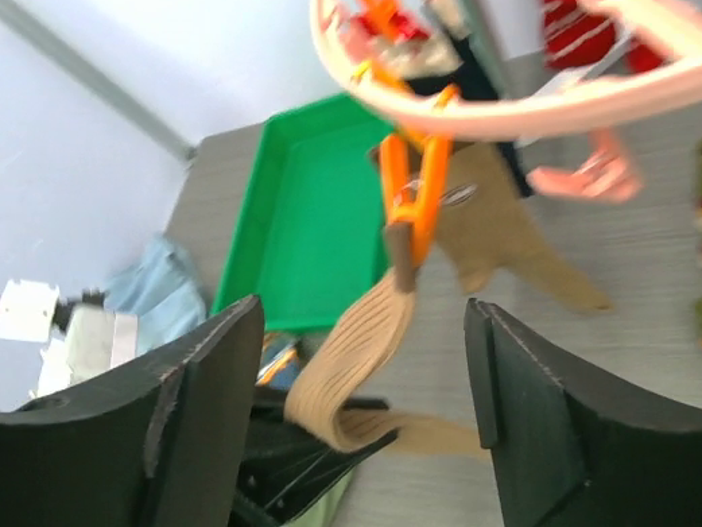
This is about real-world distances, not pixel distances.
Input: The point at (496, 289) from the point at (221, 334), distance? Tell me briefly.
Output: Roughly 49.9 cm in a straight line.
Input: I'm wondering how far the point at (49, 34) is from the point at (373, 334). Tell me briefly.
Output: My estimate is 90.3 cm.
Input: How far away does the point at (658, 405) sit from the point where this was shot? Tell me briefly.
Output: 7.4 cm or so.
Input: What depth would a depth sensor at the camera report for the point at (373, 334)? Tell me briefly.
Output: 23.6 cm or so.
